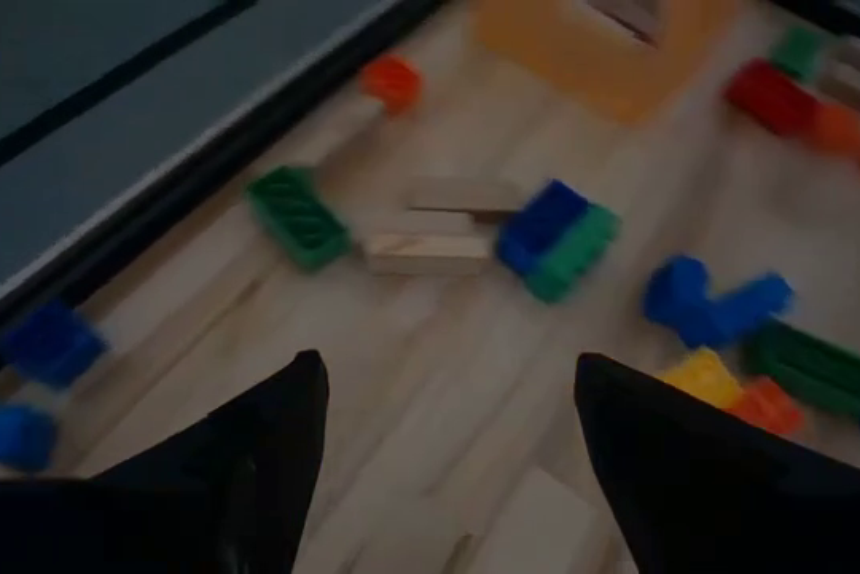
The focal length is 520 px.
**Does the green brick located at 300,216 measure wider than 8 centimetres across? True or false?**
False

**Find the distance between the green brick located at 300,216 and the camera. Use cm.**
~30.5 centimetres

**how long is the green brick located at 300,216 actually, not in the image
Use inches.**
~2.6 inches

